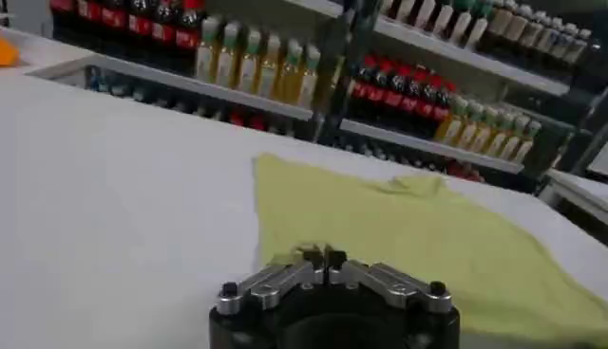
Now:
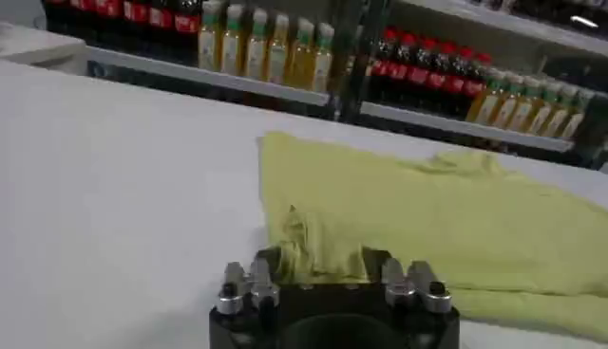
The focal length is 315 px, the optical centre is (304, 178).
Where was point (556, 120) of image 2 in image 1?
[510, 146]
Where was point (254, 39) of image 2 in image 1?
[247, 56]
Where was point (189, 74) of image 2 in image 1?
[186, 84]
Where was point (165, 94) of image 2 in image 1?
[174, 114]
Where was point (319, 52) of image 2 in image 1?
[306, 73]
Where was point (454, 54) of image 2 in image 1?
[426, 81]
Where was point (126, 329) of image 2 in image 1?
[175, 294]
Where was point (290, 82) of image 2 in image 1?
[278, 98]
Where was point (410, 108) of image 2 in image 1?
[385, 127]
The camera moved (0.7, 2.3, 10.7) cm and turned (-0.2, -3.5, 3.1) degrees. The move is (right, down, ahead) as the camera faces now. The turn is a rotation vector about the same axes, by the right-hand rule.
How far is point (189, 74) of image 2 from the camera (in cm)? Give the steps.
In image 1: (186, 84)
Lens distortion: small
Corrected for the turn = (186, 84) rotated by (0.2, 3.5, -3.1) degrees = (203, 91)
Disparity in y = 91 - 74 = 17 px
Pixels from centre = 91 - 178 = -87 px
Depth = (focal length × move down - pixels from centre × move ahead) / disparity = (315 × 2.3 - (-87) × 10.7) / 17 = (724.5 - (-930.9)) / 17 = 1655.4 / 17 = 97.4 cm
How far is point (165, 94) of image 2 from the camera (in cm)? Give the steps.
In image 1: (174, 114)
Lens distortion: small
Corrected for the turn = (174, 114) rotated by (0.2, 3.5, -3.1) degrees = (193, 121)
Disparity in x = 193 - 165 = 28 px
Pixels from centre = 193 - 304 = -111 px
Depth = (focal length × move right - pixels from centre × move ahead) / disparity = (315 × 0.7 - (-111) × 10.7) / 28 = (220.5 - (-1187.7)) / 28 = 1408.2 / 28 = 50.3 cm
